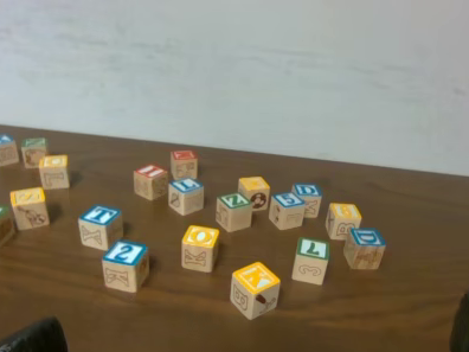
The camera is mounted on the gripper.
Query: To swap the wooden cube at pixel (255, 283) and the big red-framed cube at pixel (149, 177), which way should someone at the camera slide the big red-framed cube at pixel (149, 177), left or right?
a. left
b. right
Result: b.
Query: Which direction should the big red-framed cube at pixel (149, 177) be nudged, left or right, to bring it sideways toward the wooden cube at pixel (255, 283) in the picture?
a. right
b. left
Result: a.
